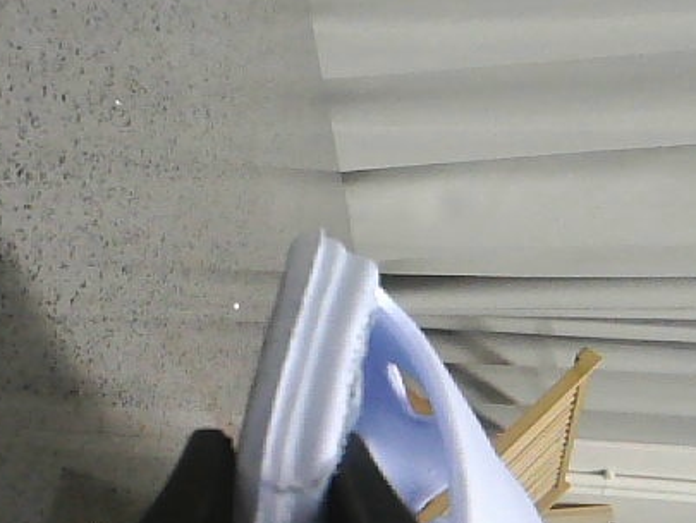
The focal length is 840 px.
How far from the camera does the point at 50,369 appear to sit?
0.898 feet

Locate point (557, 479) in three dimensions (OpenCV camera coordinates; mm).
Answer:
(318, 332, 1337)

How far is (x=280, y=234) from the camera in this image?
593 mm

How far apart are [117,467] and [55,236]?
10.4 cm

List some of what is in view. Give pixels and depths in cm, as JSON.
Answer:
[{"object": "wooden rack", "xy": [552, 417], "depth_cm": 105.0}, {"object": "cut-out", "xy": [418, 394], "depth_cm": 16.0}]

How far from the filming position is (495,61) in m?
0.696

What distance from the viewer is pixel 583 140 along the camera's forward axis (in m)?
0.776

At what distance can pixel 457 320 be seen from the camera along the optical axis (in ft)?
3.625

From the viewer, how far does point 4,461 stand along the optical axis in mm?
248

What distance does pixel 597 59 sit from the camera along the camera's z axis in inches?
27.99

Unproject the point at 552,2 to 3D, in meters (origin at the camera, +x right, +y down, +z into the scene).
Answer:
(0.155, -0.198, 0.664)

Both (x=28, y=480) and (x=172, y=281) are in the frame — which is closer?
(x=28, y=480)

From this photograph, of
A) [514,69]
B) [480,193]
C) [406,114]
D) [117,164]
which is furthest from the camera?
[480,193]

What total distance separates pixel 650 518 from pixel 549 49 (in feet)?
3.648

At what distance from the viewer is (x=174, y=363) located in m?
0.390

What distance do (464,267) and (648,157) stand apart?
0.813ft

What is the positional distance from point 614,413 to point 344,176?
24.15 inches

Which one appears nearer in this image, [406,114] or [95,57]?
[95,57]
